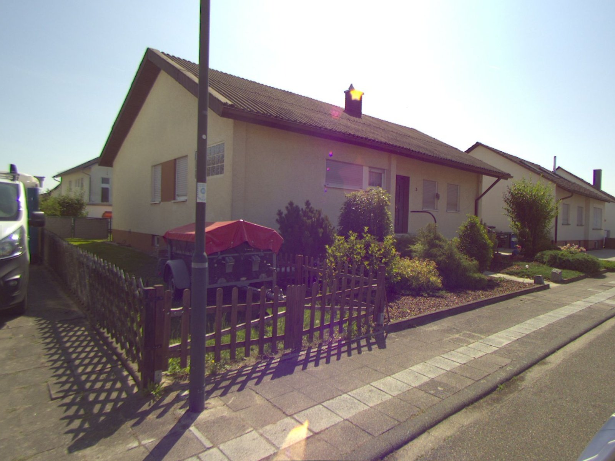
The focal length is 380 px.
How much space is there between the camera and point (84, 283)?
7.24 meters

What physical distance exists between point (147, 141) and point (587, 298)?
45.6 ft

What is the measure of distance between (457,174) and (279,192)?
32.5 ft

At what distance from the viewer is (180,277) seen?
581 centimetres

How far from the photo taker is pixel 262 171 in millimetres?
9628

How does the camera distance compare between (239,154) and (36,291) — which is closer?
(36,291)

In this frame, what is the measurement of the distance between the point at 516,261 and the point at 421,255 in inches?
229

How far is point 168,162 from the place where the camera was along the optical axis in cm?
1228

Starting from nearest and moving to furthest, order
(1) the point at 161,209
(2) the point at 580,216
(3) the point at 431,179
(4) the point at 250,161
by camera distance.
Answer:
(4) the point at 250,161 → (1) the point at 161,209 → (3) the point at 431,179 → (2) the point at 580,216

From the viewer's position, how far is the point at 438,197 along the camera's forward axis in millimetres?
15685

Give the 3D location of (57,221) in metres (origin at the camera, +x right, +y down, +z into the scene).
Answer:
(-11.32, -0.40, 17.61)

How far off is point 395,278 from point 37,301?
595cm

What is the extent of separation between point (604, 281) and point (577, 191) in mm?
19486

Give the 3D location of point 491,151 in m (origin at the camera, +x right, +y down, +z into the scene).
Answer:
(13.11, -5.37, 26.70)

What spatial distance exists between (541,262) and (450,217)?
13.4ft

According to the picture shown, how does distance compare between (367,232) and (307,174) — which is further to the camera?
(307,174)

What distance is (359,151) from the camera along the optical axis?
11.8m

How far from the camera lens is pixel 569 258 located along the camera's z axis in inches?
474

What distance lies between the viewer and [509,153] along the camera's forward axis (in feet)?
89.4

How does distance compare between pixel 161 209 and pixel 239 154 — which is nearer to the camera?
pixel 239 154

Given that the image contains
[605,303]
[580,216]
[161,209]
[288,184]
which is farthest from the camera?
[580,216]

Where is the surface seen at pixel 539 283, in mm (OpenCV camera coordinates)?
(5646, 1241, 9133)

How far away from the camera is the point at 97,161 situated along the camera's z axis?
17967mm
